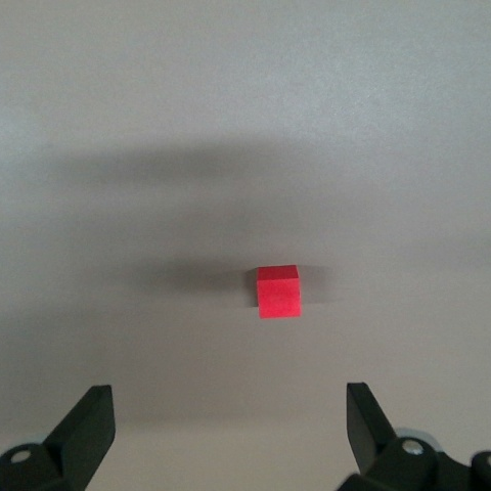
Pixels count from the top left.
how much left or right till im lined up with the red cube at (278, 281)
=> right by 30 millimeters
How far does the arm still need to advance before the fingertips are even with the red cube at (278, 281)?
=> 167 millimeters
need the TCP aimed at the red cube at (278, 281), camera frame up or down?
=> up
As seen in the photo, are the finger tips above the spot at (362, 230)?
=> no
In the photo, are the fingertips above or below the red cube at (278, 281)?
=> below
